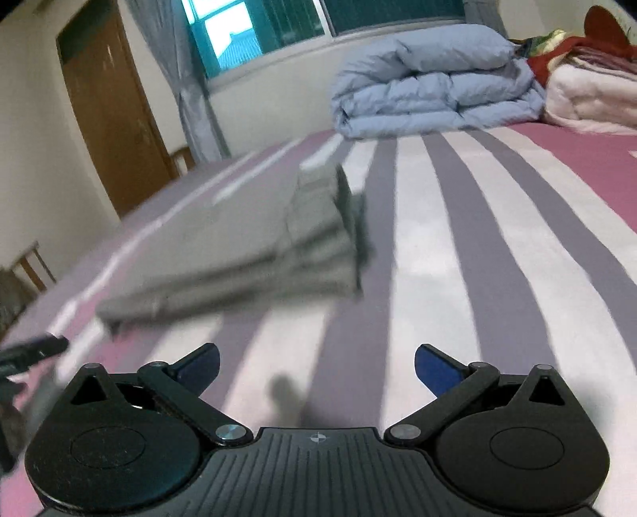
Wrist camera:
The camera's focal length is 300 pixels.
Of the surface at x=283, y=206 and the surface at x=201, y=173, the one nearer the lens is the surface at x=283, y=206.
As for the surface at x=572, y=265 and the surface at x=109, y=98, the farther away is the surface at x=109, y=98.
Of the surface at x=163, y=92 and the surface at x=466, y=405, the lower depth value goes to the surface at x=466, y=405.
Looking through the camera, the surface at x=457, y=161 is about 38 centimeters away.
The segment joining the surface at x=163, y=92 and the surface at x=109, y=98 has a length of 52 centimeters.
